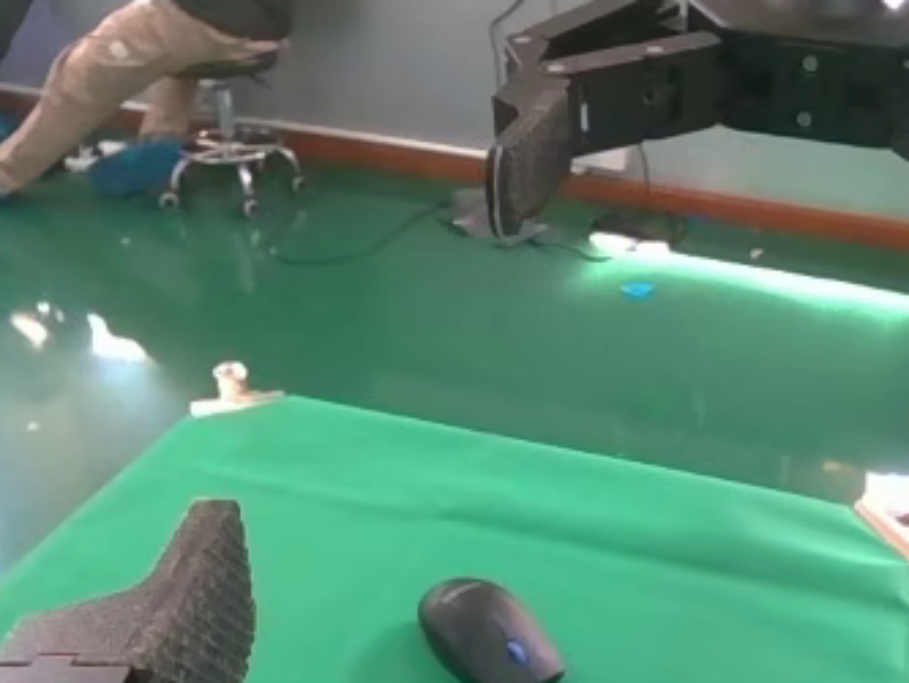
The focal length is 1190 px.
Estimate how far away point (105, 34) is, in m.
2.873
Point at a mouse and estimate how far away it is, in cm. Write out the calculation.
Position in the image: (489, 635)
Opposite edges: (451, 671), (525, 610)
Size in pixels = √((525 − 451)² + (671 − 610)²) = 96 px
True size ≈ 5.7 cm
Depth = focal length × true size / size in pixels = 1190 × 5.7 / 96 = 70.7 cm
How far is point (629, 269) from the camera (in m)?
3.048
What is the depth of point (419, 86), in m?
3.476
